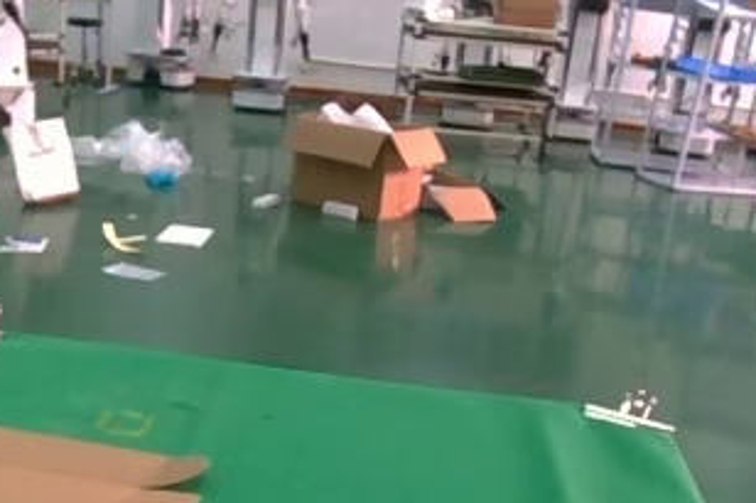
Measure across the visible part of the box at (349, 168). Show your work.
True size ≈ 59.6 cm
Edge pixels: (295, 162), (422, 176)
Size in pixels = √((422 - 295)² + (176 - 162)²) = 128 px
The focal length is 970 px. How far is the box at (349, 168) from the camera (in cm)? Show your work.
Depth = focal length · true size / size in pixels = 970 · 59.6 / 128 = 451.7 cm
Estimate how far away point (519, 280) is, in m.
3.838
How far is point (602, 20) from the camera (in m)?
6.480
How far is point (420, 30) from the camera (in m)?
6.551
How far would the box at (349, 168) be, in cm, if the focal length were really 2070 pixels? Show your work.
Depth = focal length · true size / size in pixels = 2070 · 59.6 / 128 = 963.8 cm
